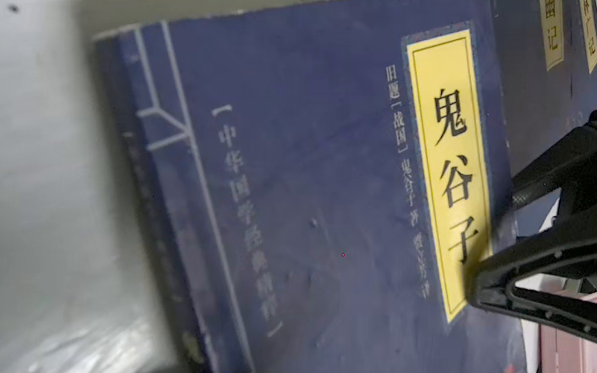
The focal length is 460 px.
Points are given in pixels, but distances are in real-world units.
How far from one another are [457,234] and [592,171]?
7.5 cm

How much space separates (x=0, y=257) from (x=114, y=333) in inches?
0.93

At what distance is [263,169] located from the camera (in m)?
0.10

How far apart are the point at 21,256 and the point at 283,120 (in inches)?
2.10

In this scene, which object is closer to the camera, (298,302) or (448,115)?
(298,302)

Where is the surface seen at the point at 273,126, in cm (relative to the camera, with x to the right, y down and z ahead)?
(-0.5, -1.3, 10.3)

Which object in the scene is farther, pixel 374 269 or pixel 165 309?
pixel 374 269

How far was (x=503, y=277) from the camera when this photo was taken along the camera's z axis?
0.16 meters

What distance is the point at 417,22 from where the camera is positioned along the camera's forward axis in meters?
0.14

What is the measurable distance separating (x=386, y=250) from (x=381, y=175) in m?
0.02

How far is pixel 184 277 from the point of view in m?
0.09

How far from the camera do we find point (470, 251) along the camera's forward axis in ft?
0.55

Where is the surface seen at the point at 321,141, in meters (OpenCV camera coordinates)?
(0.006, -0.011, 0.114)

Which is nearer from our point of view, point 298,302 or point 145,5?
point 145,5

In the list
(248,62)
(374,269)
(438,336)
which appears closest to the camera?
(248,62)

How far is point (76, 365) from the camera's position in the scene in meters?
0.09

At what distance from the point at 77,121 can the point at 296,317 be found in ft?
0.20

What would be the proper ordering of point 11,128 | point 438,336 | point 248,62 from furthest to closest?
point 438,336, point 248,62, point 11,128

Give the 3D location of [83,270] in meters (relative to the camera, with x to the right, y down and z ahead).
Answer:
(-0.036, 0.013, 0.087)

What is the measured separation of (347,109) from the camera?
0.12 metres

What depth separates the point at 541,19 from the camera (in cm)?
26.3

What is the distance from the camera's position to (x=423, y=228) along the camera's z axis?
0.490 feet

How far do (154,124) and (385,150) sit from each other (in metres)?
0.07
